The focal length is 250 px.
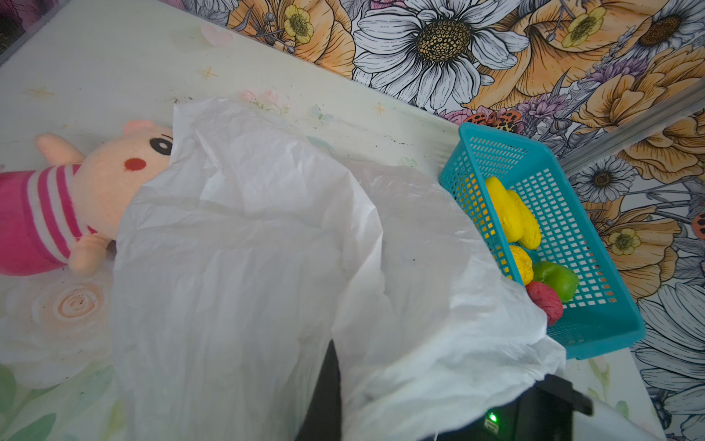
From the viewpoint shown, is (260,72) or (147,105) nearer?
(147,105)

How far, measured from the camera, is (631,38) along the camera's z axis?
18.53 inches

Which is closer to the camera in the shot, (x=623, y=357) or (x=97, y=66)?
(x=97, y=66)

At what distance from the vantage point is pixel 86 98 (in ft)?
1.06

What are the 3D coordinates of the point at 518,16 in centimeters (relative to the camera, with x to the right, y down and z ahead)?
(31.9, -33.8, 45.2)

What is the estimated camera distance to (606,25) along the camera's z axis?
455 millimetres

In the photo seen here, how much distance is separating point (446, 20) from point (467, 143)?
8.96 inches

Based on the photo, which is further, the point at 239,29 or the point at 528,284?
the point at 239,29

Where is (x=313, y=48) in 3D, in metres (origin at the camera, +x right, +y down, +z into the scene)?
(-0.065, -0.322, 0.516)

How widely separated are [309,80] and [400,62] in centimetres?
20.0

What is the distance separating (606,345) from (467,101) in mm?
503

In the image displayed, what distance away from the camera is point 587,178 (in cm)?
70.8

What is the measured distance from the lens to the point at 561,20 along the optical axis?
1.488 feet

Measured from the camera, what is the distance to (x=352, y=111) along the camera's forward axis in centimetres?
51.7

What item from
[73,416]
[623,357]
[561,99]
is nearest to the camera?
[73,416]

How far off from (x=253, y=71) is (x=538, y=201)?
637 millimetres

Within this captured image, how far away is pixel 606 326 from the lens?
0.40m

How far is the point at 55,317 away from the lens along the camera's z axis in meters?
0.23

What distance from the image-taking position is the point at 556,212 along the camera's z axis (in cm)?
50.6

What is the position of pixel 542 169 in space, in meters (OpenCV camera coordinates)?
(0.427, -0.090, 0.533)

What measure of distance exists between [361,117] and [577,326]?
519 millimetres

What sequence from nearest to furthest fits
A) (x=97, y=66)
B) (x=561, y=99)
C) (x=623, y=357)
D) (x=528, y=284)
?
1. (x=97, y=66)
2. (x=528, y=284)
3. (x=623, y=357)
4. (x=561, y=99)

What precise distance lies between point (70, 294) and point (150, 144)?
15.3 centimetres
